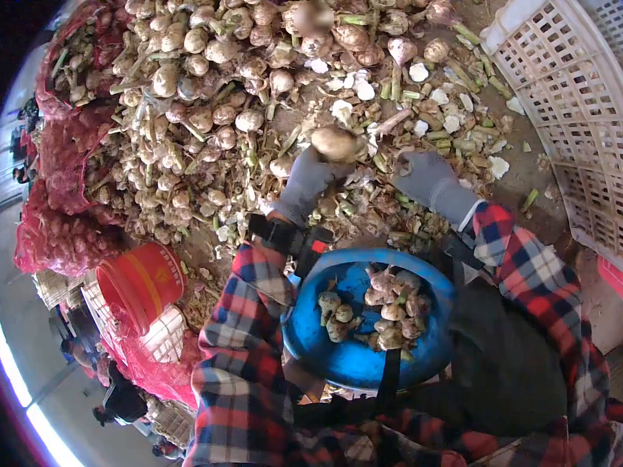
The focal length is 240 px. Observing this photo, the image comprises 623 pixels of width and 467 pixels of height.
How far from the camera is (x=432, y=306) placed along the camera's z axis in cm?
44.6

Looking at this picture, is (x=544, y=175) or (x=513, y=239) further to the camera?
(x=544, y=175)

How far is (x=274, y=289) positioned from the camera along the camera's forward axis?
259 millimetres

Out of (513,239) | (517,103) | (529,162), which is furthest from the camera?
(529,162)

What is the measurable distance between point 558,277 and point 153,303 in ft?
2.78

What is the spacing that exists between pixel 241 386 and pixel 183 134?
1.557 feet

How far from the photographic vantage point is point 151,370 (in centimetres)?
61.9

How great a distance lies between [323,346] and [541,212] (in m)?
0.59

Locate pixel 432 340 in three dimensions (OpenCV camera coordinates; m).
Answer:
(0.263, 0.244, 0.448)

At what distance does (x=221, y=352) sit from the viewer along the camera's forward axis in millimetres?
215

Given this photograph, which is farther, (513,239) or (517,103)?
(517,103)

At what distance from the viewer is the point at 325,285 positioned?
523 mm

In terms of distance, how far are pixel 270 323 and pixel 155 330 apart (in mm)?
697

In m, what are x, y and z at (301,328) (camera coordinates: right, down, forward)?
(-0.027, 0.215, 0.512)

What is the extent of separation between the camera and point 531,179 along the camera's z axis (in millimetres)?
317

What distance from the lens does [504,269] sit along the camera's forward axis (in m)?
0.20

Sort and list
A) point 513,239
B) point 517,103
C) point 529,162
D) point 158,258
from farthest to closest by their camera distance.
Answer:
point 158,258, point 529,162, point 517,103, point 513,239

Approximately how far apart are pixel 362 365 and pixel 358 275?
0.24m

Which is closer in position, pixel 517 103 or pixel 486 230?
pixel 486 230

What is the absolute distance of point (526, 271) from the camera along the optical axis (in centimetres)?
18.7

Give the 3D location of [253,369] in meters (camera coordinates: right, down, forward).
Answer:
(-0.067, 0.144, 0.223)

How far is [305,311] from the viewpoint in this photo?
20.10 inches

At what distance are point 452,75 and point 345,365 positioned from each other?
2.202 ft
